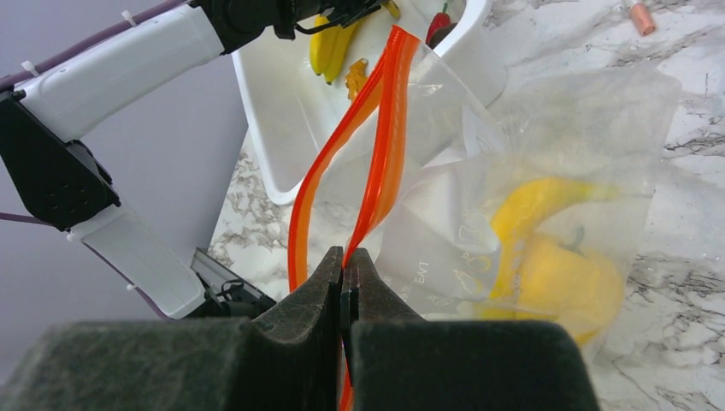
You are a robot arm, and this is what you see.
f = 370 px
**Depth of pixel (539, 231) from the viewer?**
approx. 319 mm

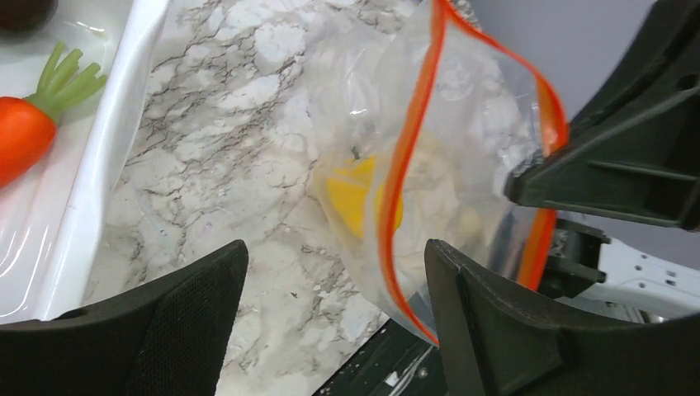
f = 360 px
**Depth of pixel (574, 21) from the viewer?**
approx. 559 mm

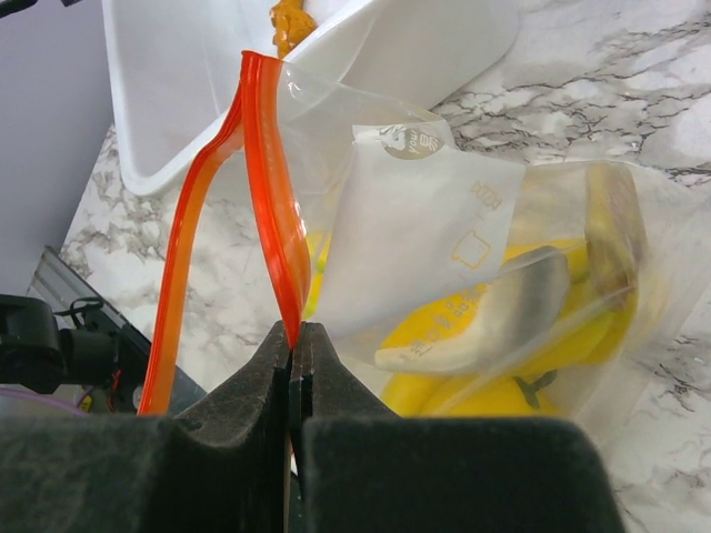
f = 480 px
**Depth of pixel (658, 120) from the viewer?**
approx. 301 mm

